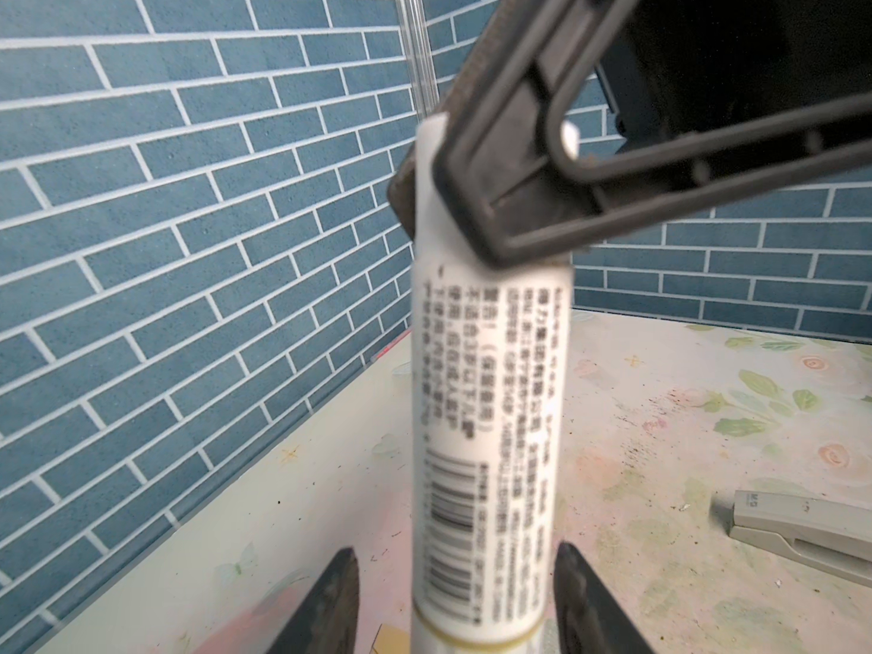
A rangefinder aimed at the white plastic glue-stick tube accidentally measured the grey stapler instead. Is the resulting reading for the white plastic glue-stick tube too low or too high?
too high
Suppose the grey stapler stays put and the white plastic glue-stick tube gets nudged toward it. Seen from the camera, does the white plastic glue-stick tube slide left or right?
right
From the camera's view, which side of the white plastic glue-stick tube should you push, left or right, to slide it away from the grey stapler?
right
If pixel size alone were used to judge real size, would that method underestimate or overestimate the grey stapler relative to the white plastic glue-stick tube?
underestimate
